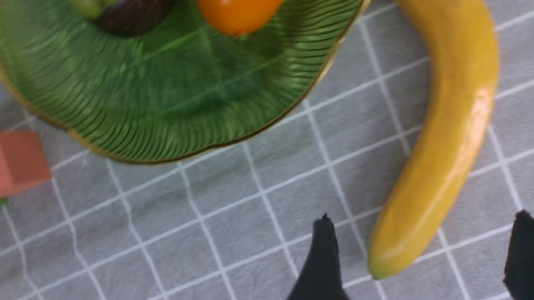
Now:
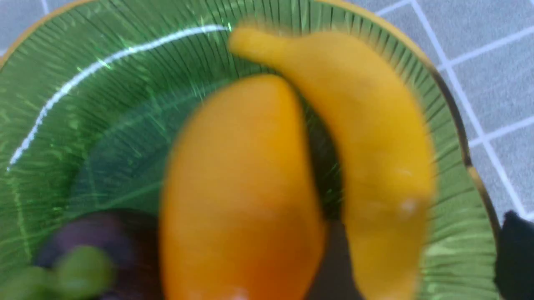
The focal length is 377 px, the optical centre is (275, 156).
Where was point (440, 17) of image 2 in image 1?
out of view
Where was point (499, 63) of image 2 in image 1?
out of view
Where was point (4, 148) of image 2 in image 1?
out of view
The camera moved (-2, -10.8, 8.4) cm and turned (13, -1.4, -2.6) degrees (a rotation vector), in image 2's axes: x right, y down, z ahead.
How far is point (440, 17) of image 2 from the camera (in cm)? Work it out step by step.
Match in image 1: out of view, so can't triangulate
Estimated depth ≈ 19.2 cm
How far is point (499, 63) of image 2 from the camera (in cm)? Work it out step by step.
Match in image 1: out of view, so can't triangulate
Estimated depth ≈ 18.2 cm
